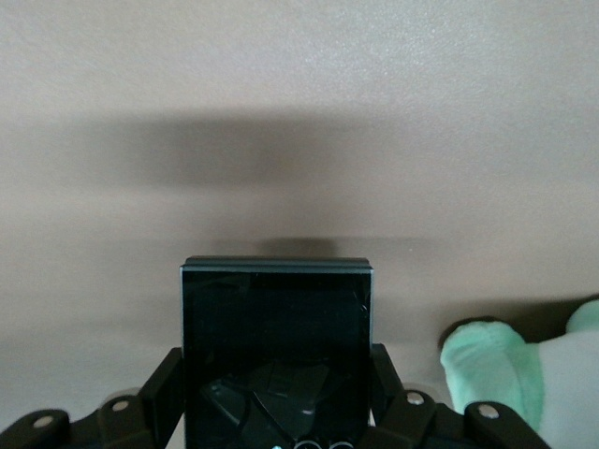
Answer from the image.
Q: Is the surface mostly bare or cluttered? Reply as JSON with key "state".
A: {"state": "mostly bare"}
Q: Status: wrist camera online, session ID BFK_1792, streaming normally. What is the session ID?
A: The session ID is BFK_1792.
Q: Please tell me the depth of the spot at [186, 311] as seen from the camera.
A: Approx. 13.6 cm.
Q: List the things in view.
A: In view are a glossy black panel, black jointed arms with screws, a soft mint-green and white item, and a pale surface.
Q: Estimate the distance between the camera and the point at [277, 328].
A: Approx. 13.6 cm.
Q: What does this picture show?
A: A glossy black rectangular panel with black jointed arms on either side sits in front of a pale, plain surface, with a soft mint-green and white item at the lower right.
